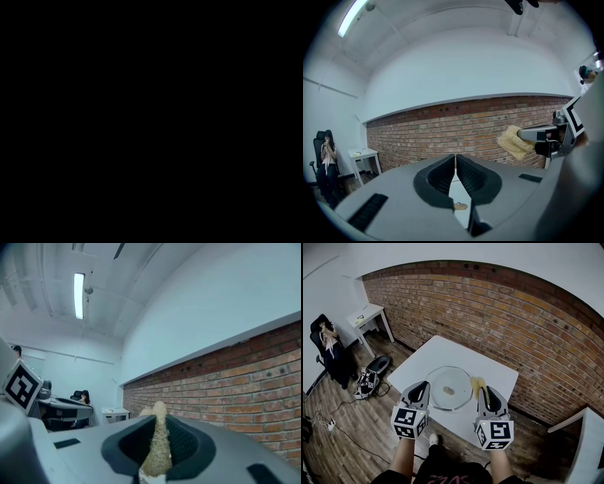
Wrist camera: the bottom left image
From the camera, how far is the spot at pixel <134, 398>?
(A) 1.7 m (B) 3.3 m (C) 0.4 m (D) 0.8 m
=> (A) 1.7 m
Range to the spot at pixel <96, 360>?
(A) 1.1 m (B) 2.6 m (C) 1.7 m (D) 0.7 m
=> (B) 2.6 m
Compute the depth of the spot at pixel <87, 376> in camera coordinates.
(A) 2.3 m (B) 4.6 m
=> (A) 2.3 m
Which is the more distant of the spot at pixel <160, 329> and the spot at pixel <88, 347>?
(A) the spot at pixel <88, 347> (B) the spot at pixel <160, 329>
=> (A) the spot at pixel <88, 347>
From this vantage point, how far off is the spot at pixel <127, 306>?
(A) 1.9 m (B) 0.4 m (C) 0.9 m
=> (A) 1.9 m
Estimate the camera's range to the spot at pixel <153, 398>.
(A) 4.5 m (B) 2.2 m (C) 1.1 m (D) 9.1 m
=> (C) 1.1 m
